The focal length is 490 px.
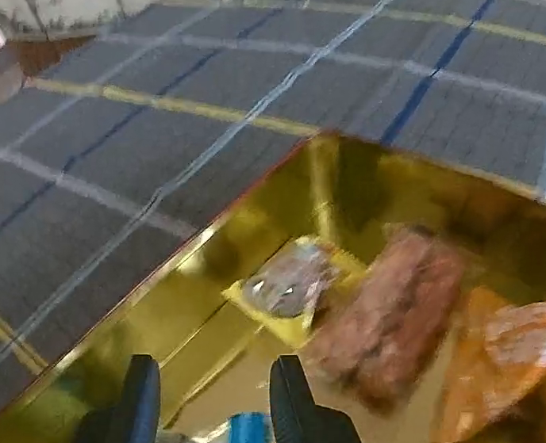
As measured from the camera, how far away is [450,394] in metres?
0.156

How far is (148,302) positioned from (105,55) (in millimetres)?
420

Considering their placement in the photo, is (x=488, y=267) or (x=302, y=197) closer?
(x=488, y=267)

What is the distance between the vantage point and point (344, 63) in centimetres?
38.5

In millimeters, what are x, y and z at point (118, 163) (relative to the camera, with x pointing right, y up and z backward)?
(-111, 43, -340)

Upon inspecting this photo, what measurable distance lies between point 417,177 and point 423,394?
0.306ft

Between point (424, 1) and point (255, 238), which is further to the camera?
point (424, 1)

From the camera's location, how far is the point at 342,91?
0.350 m

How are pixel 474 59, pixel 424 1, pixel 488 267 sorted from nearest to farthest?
1. pixel 488 267
2. pixel 474 59
3. pixel 424 1

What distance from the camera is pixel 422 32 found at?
40.5 cm

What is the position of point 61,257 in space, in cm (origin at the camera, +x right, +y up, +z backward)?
(-12.9, -2.1, -27.8)

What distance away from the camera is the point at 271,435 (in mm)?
176

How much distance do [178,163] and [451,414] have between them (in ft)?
0.779

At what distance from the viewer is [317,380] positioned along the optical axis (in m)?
0.190

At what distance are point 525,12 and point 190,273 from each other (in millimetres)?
435

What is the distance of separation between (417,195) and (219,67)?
26.3cm

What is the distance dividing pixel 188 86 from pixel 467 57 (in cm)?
23.6

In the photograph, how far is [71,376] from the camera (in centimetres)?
16.6

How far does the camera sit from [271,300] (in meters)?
0.199

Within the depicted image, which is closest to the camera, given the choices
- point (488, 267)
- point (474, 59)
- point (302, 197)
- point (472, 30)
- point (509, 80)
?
point (488, 267)

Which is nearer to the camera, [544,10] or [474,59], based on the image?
[474,59]

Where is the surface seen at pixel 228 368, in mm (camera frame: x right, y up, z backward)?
(-18, -63, -202)

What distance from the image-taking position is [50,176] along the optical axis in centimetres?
34.8
